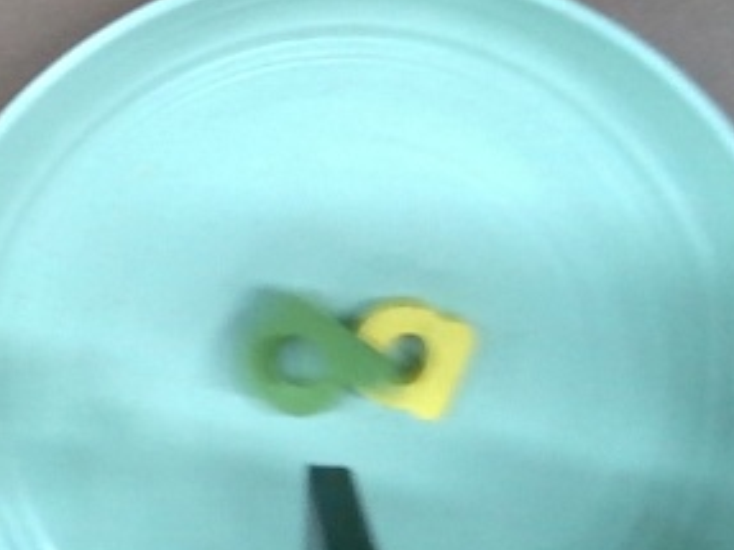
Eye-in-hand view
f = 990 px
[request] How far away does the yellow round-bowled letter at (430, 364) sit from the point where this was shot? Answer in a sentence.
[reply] Along the camera's viewing axis, the yellow round-bowled letter at (430, 364) is 22.9 cm out.
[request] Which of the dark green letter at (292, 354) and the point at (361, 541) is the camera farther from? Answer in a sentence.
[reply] Given the dark green letter at (292, 354) and the point at (361, 541), the farther one from the lens is the dark green letter at (292, 354).
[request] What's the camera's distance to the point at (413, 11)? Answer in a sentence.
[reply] The distance between the lens and the point at (413, 11) is 20.6 cm.
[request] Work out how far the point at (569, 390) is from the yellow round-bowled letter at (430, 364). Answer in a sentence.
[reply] The distance separating the point at (569, 390) and the yellow round-bowled letter at (430, 364) is roughly 3.2 cm.
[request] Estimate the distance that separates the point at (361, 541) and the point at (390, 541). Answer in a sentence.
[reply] Measured point to point, the point at (361, 541) and the point at (390, 541) are 10.4 cm apart.
